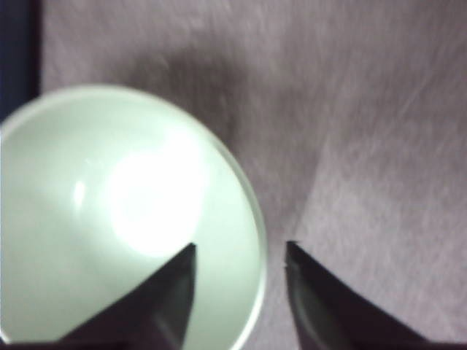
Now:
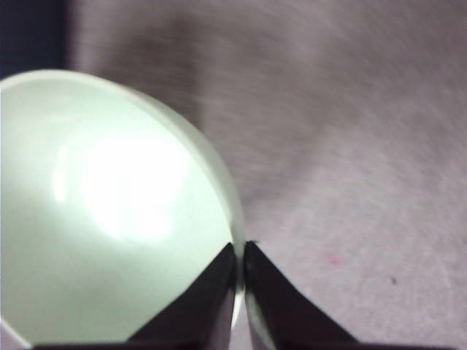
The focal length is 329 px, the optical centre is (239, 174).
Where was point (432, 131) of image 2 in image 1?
[402, 166]
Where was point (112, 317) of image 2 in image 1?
out of view
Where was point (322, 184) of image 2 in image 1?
[297, 231]
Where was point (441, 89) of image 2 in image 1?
[403, 122]
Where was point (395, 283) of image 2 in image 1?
hidden
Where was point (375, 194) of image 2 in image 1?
[353, 237]
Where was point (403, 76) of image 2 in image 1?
[362, 113]
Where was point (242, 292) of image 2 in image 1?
on the gripper
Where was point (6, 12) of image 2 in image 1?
out of view
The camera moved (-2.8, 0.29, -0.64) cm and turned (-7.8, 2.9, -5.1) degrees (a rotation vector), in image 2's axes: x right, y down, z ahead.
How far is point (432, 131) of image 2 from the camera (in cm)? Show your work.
Same point in image 1: (402, 166)
Lens distortion: small
Without the rotation = (402, 166) rotated by (7.8, -2.9, 5.1) degrees = (385, 135)
Disparity in x = 385 - 432 = -47 px
Pixels from centre = 385 - 239 = 146 px
Depth = (focal length * move right - pixels from centre * move ahead) / disparity = (329 * (-2.8) - 146 * (-0.64)) / (-47) = (-921.2 - (-93.44)) / (-47) = -827.76 / (-47) = 17.6 cm
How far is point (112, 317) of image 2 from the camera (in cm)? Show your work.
Same point in image 1: out of view, so can't triangulate
Depth by eye: about 16.0 cm
